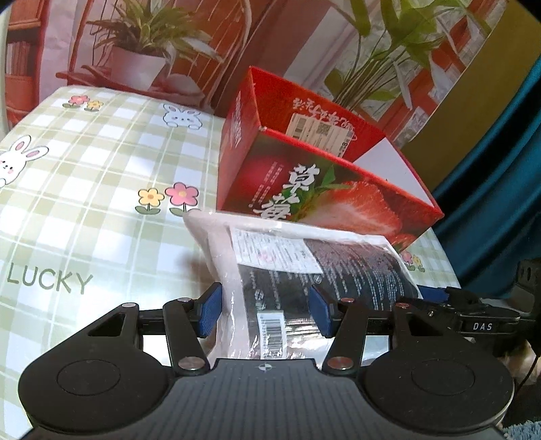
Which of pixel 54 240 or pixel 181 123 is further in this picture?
pixel 181 123

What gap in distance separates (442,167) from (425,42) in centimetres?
45.0

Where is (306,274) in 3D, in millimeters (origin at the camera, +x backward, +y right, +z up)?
(-163, 28, -30)

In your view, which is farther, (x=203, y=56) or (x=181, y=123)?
(x=203, y=56)

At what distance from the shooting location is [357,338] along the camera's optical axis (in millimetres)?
72

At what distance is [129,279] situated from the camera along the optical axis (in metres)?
0.200

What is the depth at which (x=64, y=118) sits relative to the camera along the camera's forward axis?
0.881 ft

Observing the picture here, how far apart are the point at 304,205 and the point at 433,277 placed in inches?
14.79

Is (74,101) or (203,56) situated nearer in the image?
(74,101)

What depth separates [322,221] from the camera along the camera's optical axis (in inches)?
11.61

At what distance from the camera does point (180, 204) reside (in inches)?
10.97

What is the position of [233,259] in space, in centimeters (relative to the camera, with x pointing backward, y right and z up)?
(-15.8, -2.0, -1.9)

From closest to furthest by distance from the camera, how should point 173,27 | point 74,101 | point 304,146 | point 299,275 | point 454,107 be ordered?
point 299,275
point 304,146
point 74,101
point 173,27
point 454,107

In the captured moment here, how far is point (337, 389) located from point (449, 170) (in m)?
0.940

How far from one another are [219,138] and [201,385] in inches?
15.93

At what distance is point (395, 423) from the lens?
0.035 m

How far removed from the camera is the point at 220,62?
446 mm

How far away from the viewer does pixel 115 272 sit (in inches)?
7.73

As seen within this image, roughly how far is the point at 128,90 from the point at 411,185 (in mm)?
609

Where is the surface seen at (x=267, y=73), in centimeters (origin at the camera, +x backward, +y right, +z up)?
(-34.9, 0.5, 24.7)

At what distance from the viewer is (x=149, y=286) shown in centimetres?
20.5

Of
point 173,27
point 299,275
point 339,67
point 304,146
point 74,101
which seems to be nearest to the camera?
point 299,275

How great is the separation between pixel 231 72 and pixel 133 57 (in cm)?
22.6
